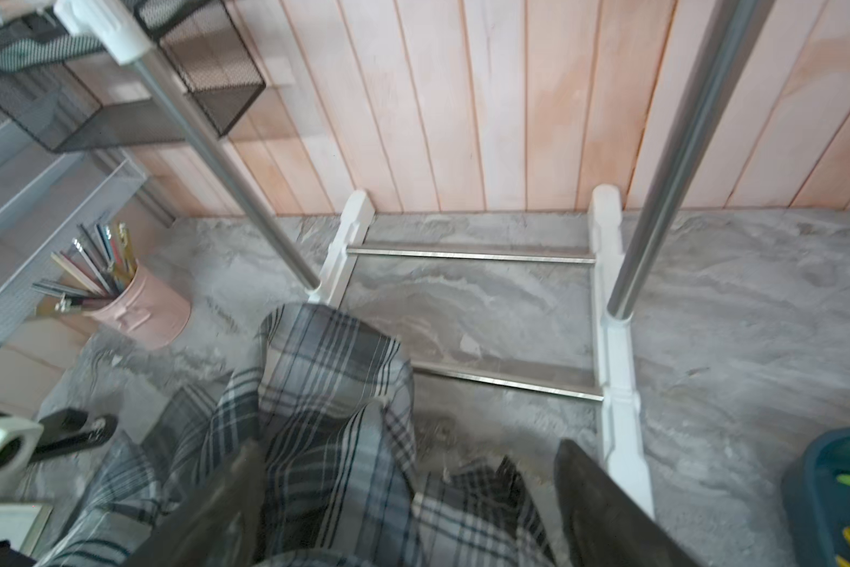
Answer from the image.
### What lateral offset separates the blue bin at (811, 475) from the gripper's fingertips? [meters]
right by 0.30m

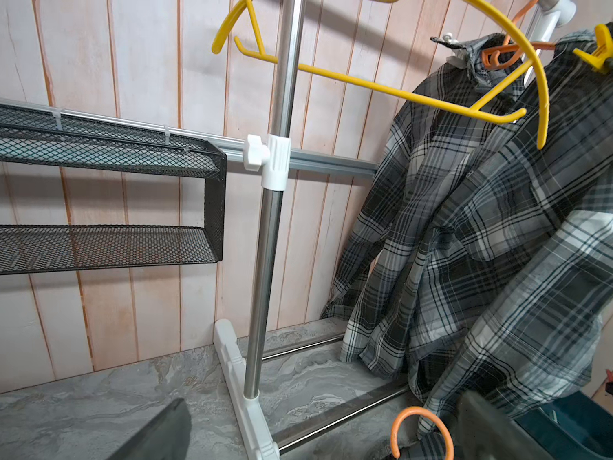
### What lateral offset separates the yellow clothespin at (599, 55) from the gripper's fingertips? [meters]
right by 0.26m

